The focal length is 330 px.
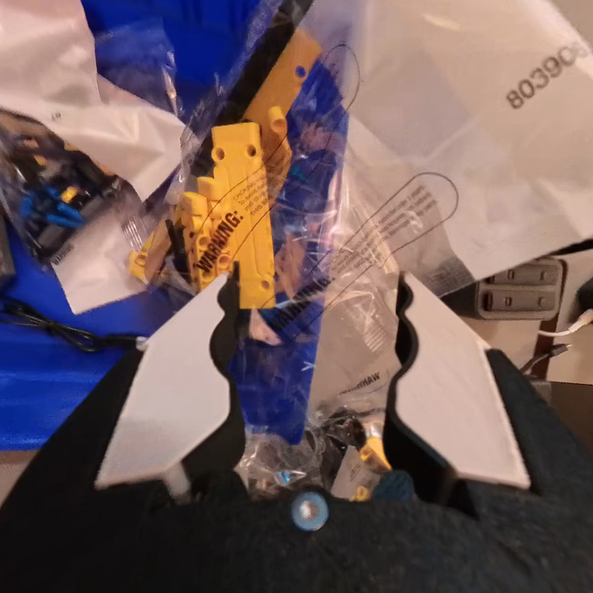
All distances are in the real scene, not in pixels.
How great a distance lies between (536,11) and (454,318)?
0.296ft

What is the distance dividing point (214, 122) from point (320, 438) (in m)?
0.202

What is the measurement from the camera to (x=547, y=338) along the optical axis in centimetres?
29.6

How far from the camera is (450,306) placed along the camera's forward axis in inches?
10.03

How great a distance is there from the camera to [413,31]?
0.102 meters

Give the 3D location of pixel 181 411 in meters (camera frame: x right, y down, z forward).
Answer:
(-0.025, 0.026, 0.074)

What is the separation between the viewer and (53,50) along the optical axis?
16.7 cm

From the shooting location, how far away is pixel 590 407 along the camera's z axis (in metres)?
0.312

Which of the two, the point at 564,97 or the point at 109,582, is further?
the point at 564,97

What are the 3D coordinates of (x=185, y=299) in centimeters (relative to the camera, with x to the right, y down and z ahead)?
(-5.4, 0.2, 16.4)

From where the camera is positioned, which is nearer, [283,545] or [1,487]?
[283,545]

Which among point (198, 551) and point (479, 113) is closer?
point (198, 551)

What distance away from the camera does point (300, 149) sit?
0.135 meters

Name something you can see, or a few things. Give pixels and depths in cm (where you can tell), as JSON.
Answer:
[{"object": "power strip", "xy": [519, 287], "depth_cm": 22.4}, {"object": "empty clear bag", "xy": [376, 262]}, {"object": "white bag", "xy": [498, 65], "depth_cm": 9.6}]

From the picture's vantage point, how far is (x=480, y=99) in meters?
0.103

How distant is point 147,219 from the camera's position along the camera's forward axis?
0.208 m

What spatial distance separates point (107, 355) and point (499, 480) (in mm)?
220

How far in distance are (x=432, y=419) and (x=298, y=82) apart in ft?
0.437
